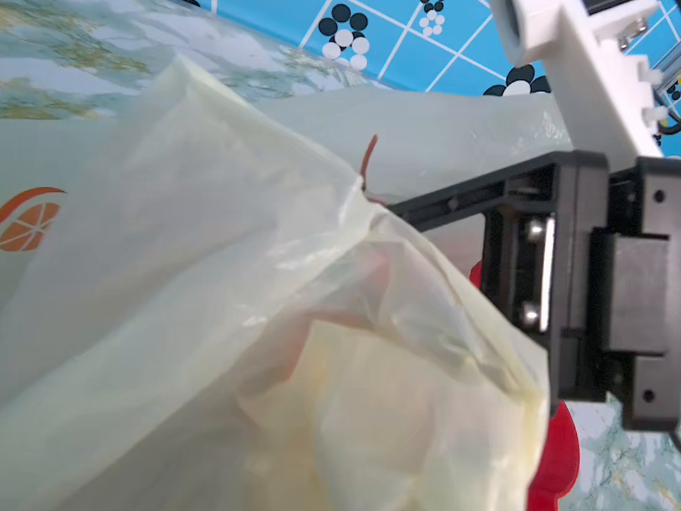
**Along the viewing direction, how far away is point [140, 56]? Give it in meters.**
0.449 meters.

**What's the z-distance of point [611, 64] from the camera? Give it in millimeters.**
114 millimeters.

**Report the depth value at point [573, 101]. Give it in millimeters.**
135 millimeters.

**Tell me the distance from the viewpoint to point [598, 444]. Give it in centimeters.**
43.2 centimeters.

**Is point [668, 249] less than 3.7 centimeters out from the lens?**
No.

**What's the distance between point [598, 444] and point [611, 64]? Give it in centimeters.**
45.2 centimeters.

